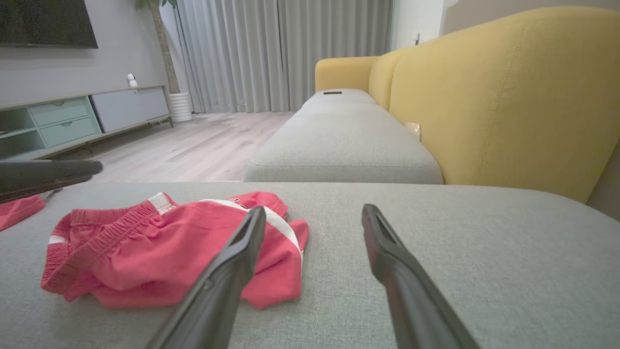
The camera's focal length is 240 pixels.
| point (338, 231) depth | 0.290 m |
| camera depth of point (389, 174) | 0.624 m |
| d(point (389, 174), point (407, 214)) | 0.316 m |
